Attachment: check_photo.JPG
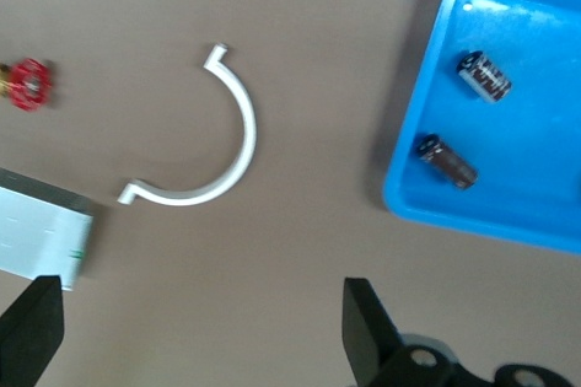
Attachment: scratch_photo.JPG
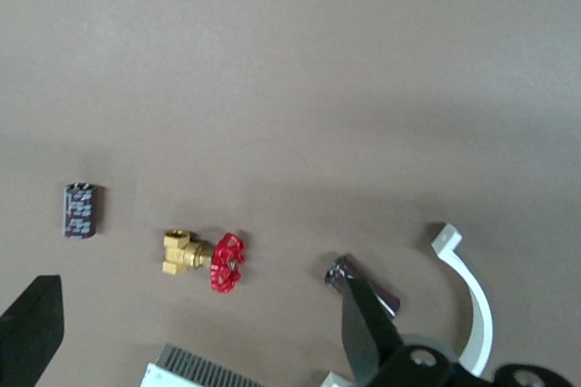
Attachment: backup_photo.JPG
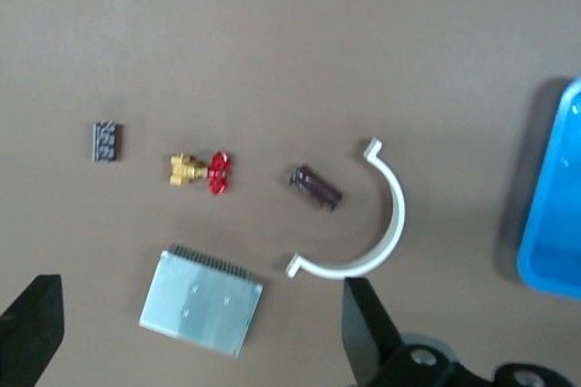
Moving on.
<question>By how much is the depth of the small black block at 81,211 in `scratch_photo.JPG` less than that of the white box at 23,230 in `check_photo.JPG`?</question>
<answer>72 mm.</answer>
